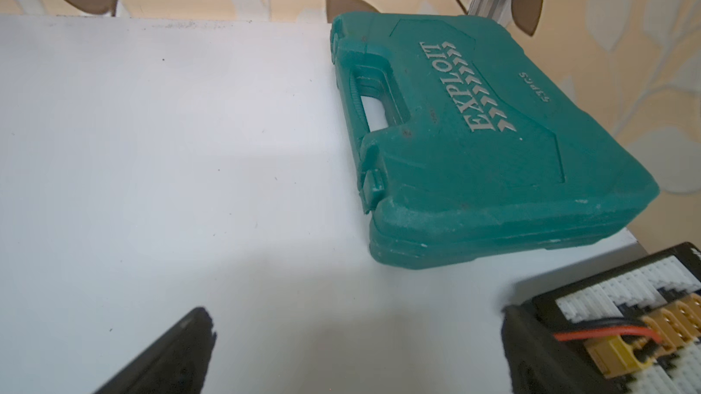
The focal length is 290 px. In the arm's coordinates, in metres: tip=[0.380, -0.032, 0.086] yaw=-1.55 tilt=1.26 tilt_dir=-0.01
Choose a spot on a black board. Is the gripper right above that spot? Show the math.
Black board: at (650, 334)
Spot straight below the gripper: (336, 381)
Gap right in the image ≈ 0.158 m
Gap up in the image ≈ 0.018 m
Image right, in the arm's axes = (cos(yaw), sin(yaw)) = (cos(-1.55), sin(-1.55)) = (0.021, -1.000)
Image up, in the arm's axes = (-sin(yaw), cos(yaw)) = (1.000, 0.021)
Move = gap right × image right + gap up × image up = 0.158 × (0.021, -1.000) + 0.018 × (1.000, 0.021) = (0.021, -0.158) m
Goal = tip + move = (0.380, -0.032) + (0.021, -0.158) = (0.401, -0.190) m
Distance to move = √(0.021² + (-0.158)²) = 0.159 m
Lined up (within 0.02 m)? 0.159 ≥ 0.02, so no
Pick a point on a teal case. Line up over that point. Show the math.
Teal case: at (484, 140)
Spot straight below the gripper: (336, 381)
Gap right in the image ≈ 0.091 m
Gap up in the image ≈ 0.119 m
Image right, in the arm's axes = (cos(yaw), sin(yaw)) = (cos(-1.55), sin(-1.55)) = (0.021, -1.000)
Image up, in the arm's axes = (-sin(yaw), cos(yaw)) = (1.000, 0.021)
Move = gap right × image right + gap up × image up = 0.091 × (0.021, -1.000) + 0.119 × (1.000, 0.021) = (0.121, -0.089) m
Goal = tip + move = (0.380, -0.032) + (0.121, -0.089) = (0.501, -0.121) m
Distance to move = √(0.121² + (-0.089)²) = 0.150 m
Lined up before moving (within 0.02 m)? 0.150 ≥ 0.02, so no
